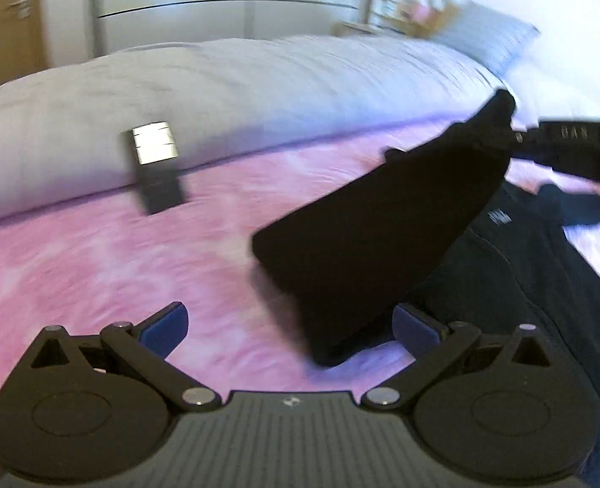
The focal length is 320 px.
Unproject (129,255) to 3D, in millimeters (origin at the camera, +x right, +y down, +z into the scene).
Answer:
(-234, 17, 391)

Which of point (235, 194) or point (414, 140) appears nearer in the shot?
point (235, 194)

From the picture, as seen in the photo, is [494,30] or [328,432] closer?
[328,432]

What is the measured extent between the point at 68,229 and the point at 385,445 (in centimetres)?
52.0

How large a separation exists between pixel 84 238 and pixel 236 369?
304 mm

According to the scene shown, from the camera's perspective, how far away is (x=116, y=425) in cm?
4.8

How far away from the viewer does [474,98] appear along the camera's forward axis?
0.845 m

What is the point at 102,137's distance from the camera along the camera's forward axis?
0.449 metres

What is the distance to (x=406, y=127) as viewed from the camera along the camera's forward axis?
2.484 ft

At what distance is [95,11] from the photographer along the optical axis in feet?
3.345

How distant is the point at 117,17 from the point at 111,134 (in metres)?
1.329

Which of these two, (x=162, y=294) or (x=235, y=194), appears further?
(x=235, y=194)

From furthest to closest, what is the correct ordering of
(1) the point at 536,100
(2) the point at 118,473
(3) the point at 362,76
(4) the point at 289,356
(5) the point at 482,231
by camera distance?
(1) the point at 536,100 > (3) the point at 362,76 > (5) the point at 482,231 > (4) the point at 289,356 > (2) the point at 118,473

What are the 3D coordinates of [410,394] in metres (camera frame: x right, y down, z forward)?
(0.025, 0.034, 0.063)

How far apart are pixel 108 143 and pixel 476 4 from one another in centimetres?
146.0

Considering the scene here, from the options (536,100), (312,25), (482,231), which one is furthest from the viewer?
(312,25)

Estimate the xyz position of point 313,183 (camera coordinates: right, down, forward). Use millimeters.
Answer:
(23, -104, 540)

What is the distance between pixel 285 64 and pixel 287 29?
135.9 cm

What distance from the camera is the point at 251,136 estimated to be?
566mm

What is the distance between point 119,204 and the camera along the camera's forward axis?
45.3 centimetres

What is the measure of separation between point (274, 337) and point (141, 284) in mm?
182

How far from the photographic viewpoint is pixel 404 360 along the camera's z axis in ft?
1.053

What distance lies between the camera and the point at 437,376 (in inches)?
2.71
